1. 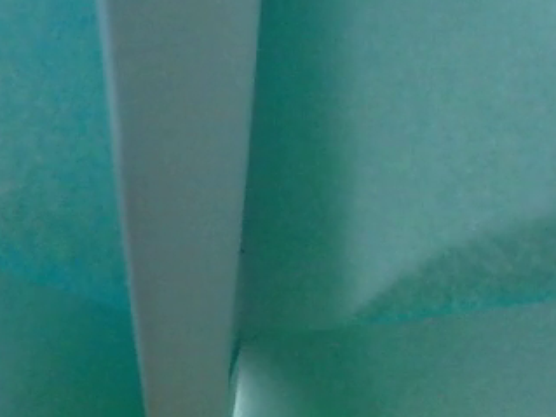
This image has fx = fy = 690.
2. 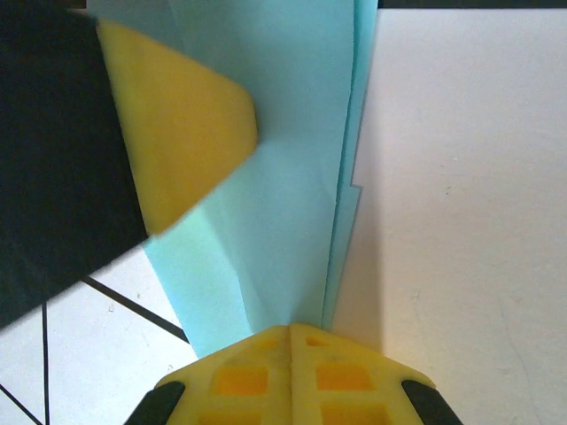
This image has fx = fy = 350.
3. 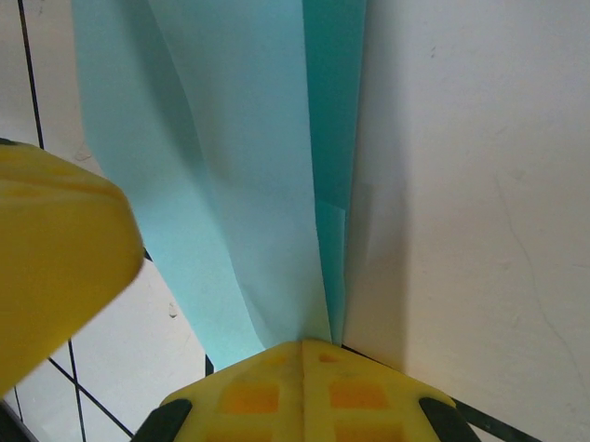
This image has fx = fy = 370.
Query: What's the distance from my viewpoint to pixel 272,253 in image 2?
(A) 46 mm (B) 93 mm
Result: (B)
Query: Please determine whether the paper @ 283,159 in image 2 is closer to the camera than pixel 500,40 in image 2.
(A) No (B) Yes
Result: (A)
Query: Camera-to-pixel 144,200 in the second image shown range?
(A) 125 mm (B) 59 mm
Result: (B)
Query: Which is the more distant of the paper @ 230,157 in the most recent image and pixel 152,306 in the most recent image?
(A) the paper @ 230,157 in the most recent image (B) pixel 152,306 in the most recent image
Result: (B)
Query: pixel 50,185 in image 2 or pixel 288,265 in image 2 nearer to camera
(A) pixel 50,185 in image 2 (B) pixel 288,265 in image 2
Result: (A)
